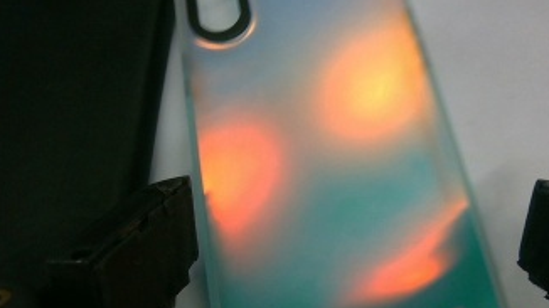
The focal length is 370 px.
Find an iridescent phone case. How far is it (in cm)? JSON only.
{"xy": [356, 300], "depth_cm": 9.6}
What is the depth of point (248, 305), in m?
0.10
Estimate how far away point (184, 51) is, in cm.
12.3
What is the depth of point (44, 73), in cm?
10.7
